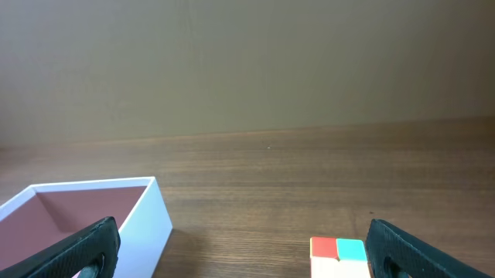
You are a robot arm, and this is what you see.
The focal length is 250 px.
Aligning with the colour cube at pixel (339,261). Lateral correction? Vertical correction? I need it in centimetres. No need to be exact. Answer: 9 cm to the right and 13 cm down in the end effector's frame.
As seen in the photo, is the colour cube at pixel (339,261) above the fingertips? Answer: No.
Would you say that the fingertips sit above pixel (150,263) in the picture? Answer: Yes.
